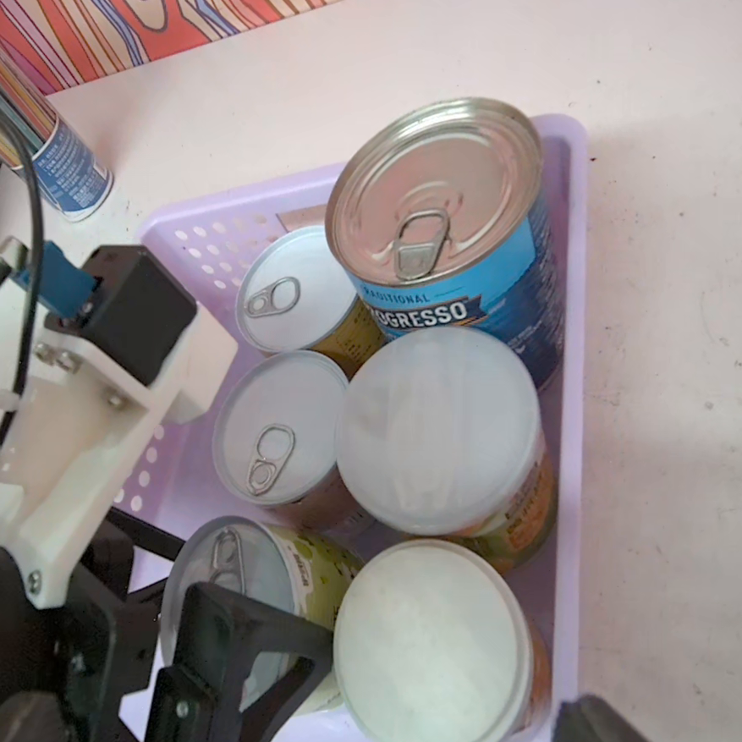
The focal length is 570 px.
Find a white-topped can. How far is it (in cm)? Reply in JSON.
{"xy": [436, 657], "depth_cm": 18.8}
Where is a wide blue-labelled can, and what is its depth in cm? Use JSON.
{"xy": [444, 189], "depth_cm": 22.6}
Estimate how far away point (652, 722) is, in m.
0.215
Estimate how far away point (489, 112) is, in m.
0.227
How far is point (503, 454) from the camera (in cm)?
19.5
